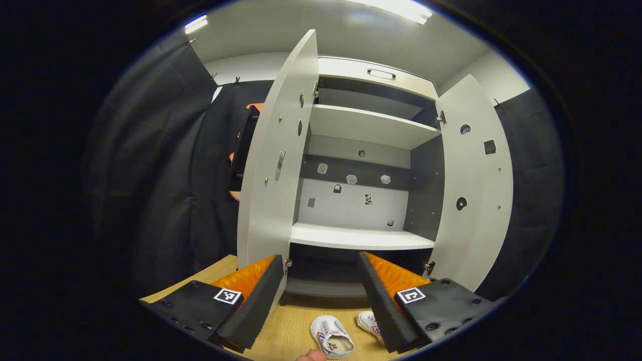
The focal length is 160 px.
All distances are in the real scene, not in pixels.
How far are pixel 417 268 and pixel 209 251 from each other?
114.6cm

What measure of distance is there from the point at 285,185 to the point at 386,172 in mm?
584

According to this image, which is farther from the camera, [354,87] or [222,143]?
[222,143]

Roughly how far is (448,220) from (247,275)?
1.806 ft

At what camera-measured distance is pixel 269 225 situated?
23.5 cm

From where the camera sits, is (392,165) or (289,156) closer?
(289,156)

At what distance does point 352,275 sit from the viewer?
0.57m

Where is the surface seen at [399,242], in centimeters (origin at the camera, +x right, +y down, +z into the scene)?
(26.3, 22.3, 45.4)

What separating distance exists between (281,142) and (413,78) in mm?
681

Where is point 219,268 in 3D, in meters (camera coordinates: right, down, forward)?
(-0.493, 0.475, 0.565)

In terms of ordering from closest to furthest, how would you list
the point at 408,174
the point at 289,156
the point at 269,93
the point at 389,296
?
the point at 389,296, the point at 269,93, the point at 289,156, the point at 408,174

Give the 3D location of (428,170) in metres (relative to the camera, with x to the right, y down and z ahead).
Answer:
(0.451, -0.064, 0.560)

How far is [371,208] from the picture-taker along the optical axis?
0.73 m

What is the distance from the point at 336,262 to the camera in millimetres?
673

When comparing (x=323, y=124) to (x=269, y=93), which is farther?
(x=323, y=124)

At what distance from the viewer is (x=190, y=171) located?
674 mm

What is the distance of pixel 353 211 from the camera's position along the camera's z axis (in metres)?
0.73

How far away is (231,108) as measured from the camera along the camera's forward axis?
0.88 metres

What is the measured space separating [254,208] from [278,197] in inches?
3.69

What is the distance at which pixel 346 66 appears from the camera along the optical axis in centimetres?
49.0

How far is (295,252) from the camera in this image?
679 millimetres

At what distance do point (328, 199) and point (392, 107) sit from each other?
0.59m

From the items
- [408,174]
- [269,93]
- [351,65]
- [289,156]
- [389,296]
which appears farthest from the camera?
[408,174]
